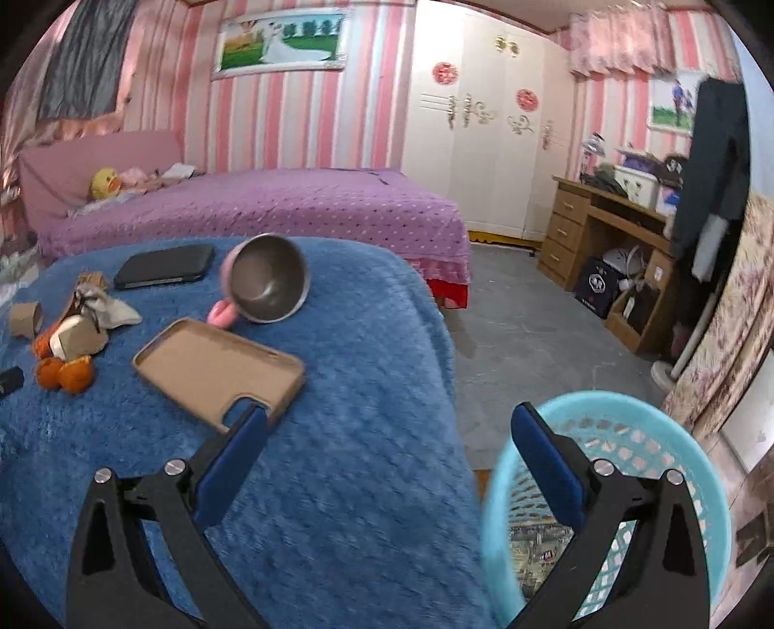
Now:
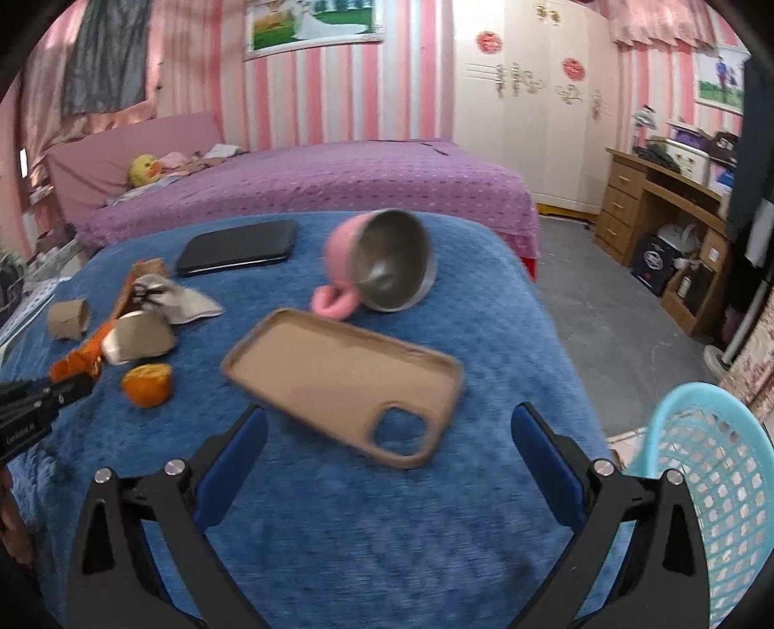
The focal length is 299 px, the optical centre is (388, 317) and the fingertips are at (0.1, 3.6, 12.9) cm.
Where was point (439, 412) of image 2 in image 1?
[277, 403]
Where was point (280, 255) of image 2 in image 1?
[197, 274]
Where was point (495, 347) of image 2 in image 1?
[344, 352]
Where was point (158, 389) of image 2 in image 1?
[84, 376]
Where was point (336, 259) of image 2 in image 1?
[223, 276]
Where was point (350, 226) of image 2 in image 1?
[233, 249]
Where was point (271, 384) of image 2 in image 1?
[164, 376]
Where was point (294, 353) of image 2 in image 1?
[185, 354]
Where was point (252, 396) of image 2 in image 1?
[150, 384]
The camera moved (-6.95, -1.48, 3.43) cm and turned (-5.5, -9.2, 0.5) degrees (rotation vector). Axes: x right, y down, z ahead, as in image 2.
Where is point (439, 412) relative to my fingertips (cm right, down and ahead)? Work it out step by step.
Same point in image 1: (277, 403)
Lens distortion: too large to triangulate
Depth by eye: about 15.8 cm
Right of the camera: about 2.8 cm
Down from the camera: about 5.3 cm
From the fingertips = (right, down, depth) - fingertips = (2.8, 5.3, 15.8) - (0.1, 3.6, 12.9) = (2.7, 1.7, 2.9) cm
Between the fingers? no
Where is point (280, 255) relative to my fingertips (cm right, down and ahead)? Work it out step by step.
Same point in image 1: (197, 274)
Lens distortion: too large to triangulate
Depth by eye: about 30.6 cm
Right of the camera: about -11.7 cm
Down from the camera: about -6.8 cm
From the fingertips = (right, down, depth) - fingertips = (-11.7, -6.8, 30.6) - (0.1, 3.6, 12.9) = (-11.8, -10.4, 17.7) cm
Between the fingers? no
